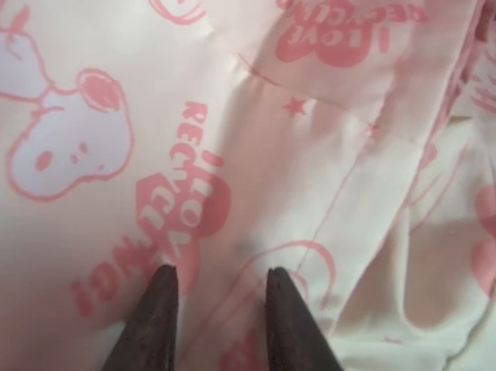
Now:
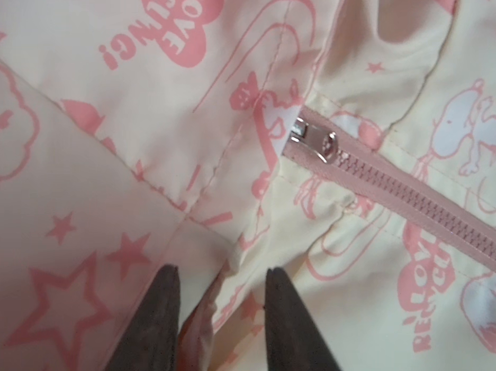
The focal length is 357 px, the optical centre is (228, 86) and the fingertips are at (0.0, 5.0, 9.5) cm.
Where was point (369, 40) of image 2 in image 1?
[392, 315]
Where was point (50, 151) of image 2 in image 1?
out of view
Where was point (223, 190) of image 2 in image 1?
out of view
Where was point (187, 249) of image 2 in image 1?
out of view
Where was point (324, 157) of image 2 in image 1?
out of view
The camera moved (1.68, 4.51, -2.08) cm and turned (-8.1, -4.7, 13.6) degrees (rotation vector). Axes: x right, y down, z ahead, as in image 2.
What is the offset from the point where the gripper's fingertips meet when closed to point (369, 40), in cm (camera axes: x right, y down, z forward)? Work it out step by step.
In image 1: (392, 315)
Lens distortion: small
Corrected for the turn = (392, 315) rotated by (8.1, 4.7, -13.6) degrees = (459, 212)
Disparity in y = 212 - 40 = 172 px
Pixels from centre = 212 - 86 = 126 px
Depth = (focal length * move down - pixels from centre * move ahead) / disparity = (357 * 4.51 - 126 * (-2.08)) / 172 = (1610.07 - (-262.08)) / 172 = 1872.15 / 172 = 10.9 cm
Right of the camera = (x - centre x) * depth / focal length = (369 - 228) * 10.9 / 357 = 4.3 cm
Down from the camera = (y - centre y) * depth / focal length = (40 - 86) * 10.9 / 357 = -1.4 cm
From the fingertips = (right, down, depth) - fingertips = (4.3, -1.4, 10.9) - (0.0, 5.0, 9.5) = (4.3, -6.4, 1.4) cm
Would the fingertips close on that exact spot? no
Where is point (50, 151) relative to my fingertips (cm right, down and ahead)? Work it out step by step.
In image 1: out of view, so can't triangulate
Depth by eye ~ 10.1 cm
Right of the camera = (x - centre x) * depth / focal length = (50 - 228) * 10.1 / 357 = -5.0 cm
Down from the camera = (y - centre y) * depth / focal length = (151 - 86) * 10.1 / 357 = 1.8 cm
From the fingertips = (right, down, depth) - fingertips = (-5.0, 1.8, 10.1) - (0.0, 5.0, 9.5) = (-5.0, -3.2, 0.6) cm
Would the fingertips close on that exact spot? no
